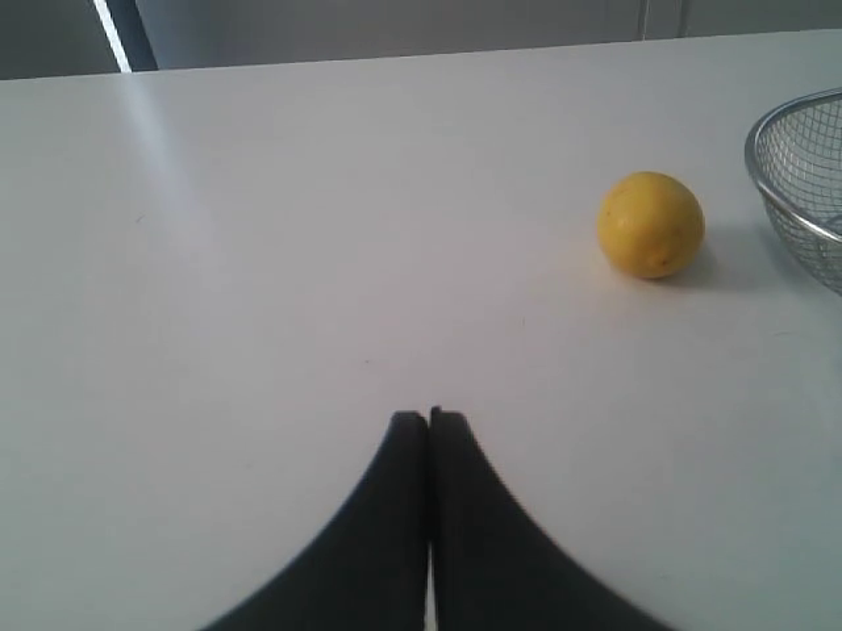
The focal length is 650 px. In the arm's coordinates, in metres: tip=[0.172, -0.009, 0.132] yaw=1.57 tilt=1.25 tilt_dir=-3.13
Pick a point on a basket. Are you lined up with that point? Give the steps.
Basket: pixel (793, 145)
Where the gripper would land if lowered straight down: below the picture
Error right in the picture ≈ 0.221 m
Error up in the picture ≈ 0.290 m
Picture right, in the arm's axes = (cos(yaw), sin(yaw)) = (cos(1.57), sin(1.57)) = (0.001, 1.000)
Picture up, in the arm's axes = (-sin(yaw), cos(yaw)) = (-1.000, 0.001)
Move = error right × picture right + error up × picture up = 0.221 × (0.001, 1.000) + 0.290 × (-1.000, 0.001) = (-0.290, 0.221) m
Goal = tip + move = (0.172, -0.009) + (-0.290, 0.221) = (-0.118, 0.212) m
Length of the move = √((-0.290)² + 0.221²) = 0.365 m
Lined up (within 0.02 m)? 0.365 ≥ 0.02, so no
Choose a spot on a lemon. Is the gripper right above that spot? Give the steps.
Lemon: pixel (650, 224)
Where the gripper would land if lowered straight down: below the picture
Error right in the picture ≈ 0.116 m
Error up in the picture ≈ 0.214 m
Picture right, in the arm's axes = (cos(yaw), sin(yaw)) = (cos(1.57), sin(1.57)) = (0.001, 1.000)
Picture up, in the arm's axes = (-sin(yaw), cos(yaw)) = (-1.000, 0.001)
Move = error right × picture right + error up × picture up = 0.116 × (0.001, 1.000) + 0.214 × (-1.000, 0.001) = (-0.214, 0.116) m
Goal = tip + move = (0.172, -0.009) + (-0.214, 0.116) = (-0.042, 0.107) m
Length of the move = √((-0.214)² + 0.116²) = 0.243 m
Lined up (within 0.02 m)? 0.243 ≥ 0.02, so no
